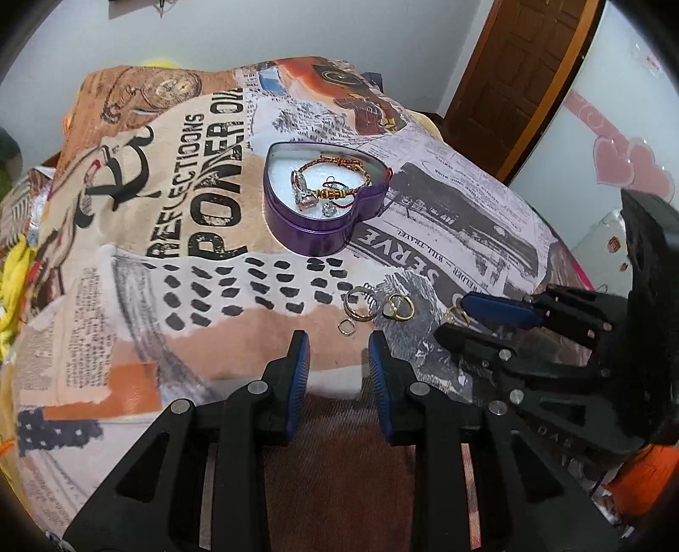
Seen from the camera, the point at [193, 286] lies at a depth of 12.6cm.
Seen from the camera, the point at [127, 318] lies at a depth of 9.2cm.
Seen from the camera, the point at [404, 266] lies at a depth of 17.5cm.
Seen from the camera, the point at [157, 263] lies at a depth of 12.3cm.
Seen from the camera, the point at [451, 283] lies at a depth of 17.2cm.
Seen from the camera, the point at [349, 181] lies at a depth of 19.4cm.
